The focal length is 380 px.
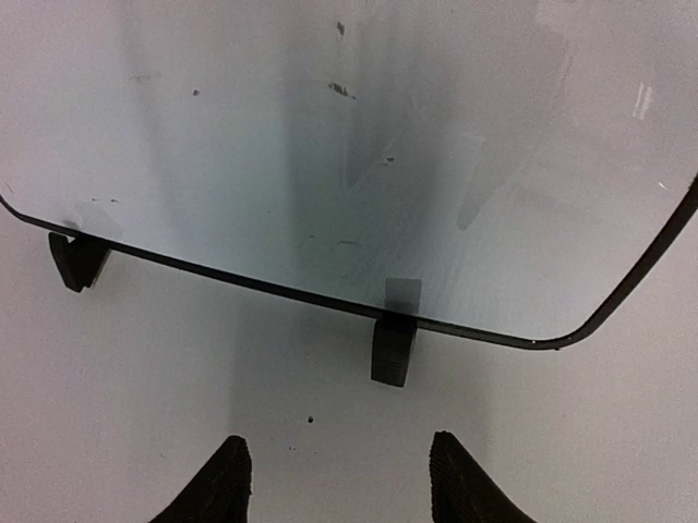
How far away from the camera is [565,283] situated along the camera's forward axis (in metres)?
0.097

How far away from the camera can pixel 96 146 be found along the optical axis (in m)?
0.104

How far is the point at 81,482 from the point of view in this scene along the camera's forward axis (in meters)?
0.129

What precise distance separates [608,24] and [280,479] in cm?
16.8

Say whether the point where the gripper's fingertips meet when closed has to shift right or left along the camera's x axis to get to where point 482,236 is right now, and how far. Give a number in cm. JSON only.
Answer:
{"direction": "right", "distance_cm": 3.5}

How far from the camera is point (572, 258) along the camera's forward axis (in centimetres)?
9.0

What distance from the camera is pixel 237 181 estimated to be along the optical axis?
0.333ft

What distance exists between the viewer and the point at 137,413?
14.1 cm

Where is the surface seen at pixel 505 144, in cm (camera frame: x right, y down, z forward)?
(3.5, -2.5, 7.2)

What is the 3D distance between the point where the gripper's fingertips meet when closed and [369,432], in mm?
44

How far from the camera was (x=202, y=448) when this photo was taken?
13.5 centimetres

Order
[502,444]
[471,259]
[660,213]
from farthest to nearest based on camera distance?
1. [502,444]
2. [471,259]
3. [660,213]

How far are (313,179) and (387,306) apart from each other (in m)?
0.054

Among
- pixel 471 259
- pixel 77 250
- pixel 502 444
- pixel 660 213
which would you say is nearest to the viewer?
pixel 660 213

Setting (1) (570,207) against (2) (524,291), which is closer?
(1) (570,207)

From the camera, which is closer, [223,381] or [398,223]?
[398,223]

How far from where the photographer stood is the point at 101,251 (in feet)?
0.532

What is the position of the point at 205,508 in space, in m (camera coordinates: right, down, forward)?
(-0.027, 0.049, 0.061)

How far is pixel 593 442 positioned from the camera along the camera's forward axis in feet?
0.402

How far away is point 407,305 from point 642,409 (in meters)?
0.127

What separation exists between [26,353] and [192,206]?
0.150 metres

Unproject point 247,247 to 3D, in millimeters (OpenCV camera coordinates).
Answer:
(-32, -5, 123)

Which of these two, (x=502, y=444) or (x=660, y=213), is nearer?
(x=660, y=213)

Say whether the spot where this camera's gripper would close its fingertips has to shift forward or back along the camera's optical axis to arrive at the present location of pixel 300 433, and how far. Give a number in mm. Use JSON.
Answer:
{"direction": "forward", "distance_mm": 42}

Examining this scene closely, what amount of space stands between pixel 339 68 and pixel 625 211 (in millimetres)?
75

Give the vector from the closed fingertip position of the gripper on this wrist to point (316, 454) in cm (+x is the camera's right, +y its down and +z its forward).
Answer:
(-1.2, 2.3, 3.9)

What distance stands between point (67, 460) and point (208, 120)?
17.3 cm
